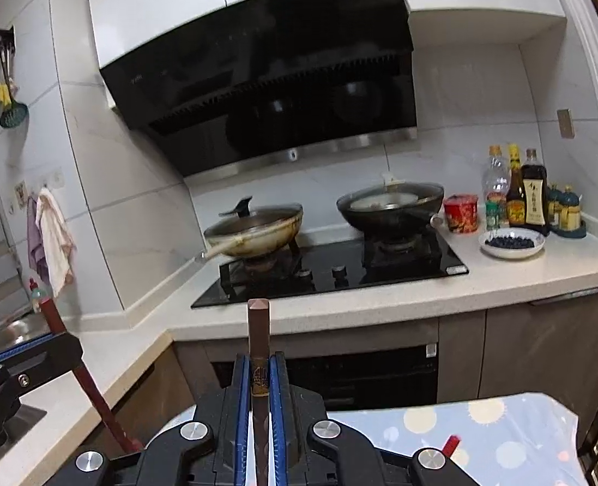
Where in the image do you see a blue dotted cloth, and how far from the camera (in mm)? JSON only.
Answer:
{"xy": [515, 444], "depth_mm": 336}

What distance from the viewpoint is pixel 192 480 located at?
0.058 metres

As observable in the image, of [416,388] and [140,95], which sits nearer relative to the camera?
[416,388]

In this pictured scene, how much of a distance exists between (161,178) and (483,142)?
119.1cm

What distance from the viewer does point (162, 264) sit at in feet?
3.529

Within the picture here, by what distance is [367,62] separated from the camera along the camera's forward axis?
2.804 ft

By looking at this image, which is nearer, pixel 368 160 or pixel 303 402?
pixel 303 402

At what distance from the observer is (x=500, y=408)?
1.331ft

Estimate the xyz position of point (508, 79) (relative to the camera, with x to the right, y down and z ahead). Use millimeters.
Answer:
(808, -637, 995)

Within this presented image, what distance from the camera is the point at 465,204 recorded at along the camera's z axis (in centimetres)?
101.4

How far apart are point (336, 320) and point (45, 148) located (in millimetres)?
925

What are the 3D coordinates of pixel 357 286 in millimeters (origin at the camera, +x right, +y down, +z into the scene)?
(145, 104, 814)

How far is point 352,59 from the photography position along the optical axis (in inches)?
32.28

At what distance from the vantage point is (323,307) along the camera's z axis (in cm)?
75.7

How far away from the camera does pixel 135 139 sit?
1.019m

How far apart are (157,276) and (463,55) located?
1.352m

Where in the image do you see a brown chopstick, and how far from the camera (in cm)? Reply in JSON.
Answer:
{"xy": [258, 323], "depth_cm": 10.8}

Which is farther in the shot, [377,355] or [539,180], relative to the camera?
[539,180]

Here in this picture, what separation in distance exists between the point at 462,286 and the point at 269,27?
0.794 m
